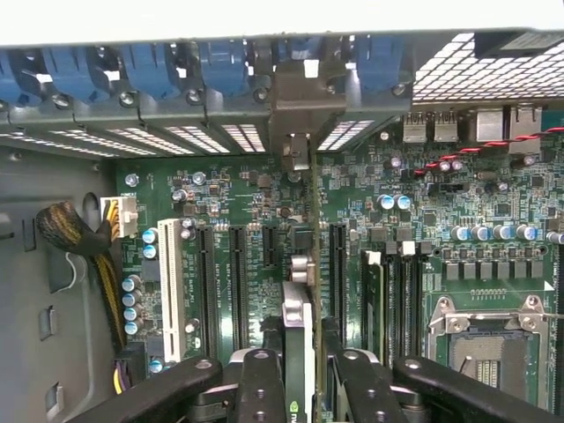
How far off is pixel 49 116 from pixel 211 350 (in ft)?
0.549

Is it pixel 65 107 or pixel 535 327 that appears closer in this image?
pixel 65 107

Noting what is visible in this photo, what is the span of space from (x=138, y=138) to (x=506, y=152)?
0.617 ft

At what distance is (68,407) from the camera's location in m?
0.178

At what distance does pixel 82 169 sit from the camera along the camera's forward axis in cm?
19.3

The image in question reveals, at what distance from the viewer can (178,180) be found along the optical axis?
0.218 metres

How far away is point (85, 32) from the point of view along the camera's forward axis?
0.064 meters

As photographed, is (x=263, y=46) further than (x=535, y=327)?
No

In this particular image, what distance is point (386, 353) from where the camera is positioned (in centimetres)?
22.2

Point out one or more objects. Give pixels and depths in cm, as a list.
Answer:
- empty processor socket (480, 339): 22.0 cm
- blue clips (145, 70): 9.2 cm
- motherboard (423, 203): 21.8 cm
- gpu (300, 325): 13.3 cm

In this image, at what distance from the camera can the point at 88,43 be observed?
6.4 cm

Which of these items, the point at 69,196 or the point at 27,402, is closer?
the point at 27,402

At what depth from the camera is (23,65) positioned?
9.7 cm

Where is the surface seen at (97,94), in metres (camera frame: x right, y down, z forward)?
(-0.054, -0.036, 0.101)

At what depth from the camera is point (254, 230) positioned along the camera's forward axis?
0.220 m

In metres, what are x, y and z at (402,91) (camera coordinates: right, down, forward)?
(0.037, -0.038, 0.105)

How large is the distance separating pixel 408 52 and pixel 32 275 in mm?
176

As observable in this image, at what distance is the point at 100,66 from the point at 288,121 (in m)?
0.058
